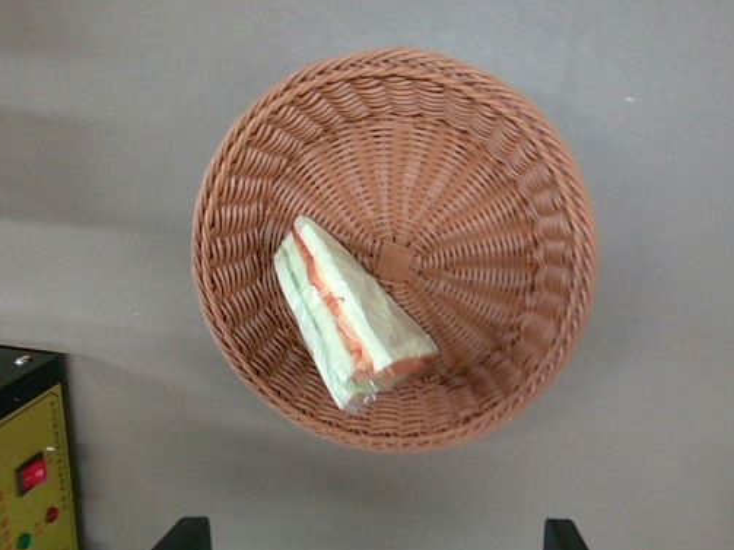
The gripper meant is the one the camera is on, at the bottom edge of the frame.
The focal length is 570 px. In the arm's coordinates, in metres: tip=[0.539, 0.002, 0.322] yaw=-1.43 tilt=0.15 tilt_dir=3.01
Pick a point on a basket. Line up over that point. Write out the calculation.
Basket: at (422, 162)
Where the gripper would land: (422, 293)
Gap right in the image ≈ 0.002 m
Gap up in the image ≈ 0.101 m
Image right, in the arm's axes = (cos(yaw), sin(yaw)) = (cos(-1.43), sin(-1.43)) = (0.140, -0.990)
Image up, in the arm's axes = (-sin(yaw), cos(yaw)) = (0.990, 0.140)
Move = gap right × image right + gap up × image up = 0.002 × (0.140, -0.990) + 0.101 × (0.990, 0.140) = (0.100, 0.012) m
Target = tip + move = (0.539, 0.002) + (0.100, 0.012) = (0.639, 0.014) m
Distance to move = √(0.100² + 0.012²) = 0.101 m
Lined up before moving (within 0.02 m)? 0.101 ≥ 0.02, so no
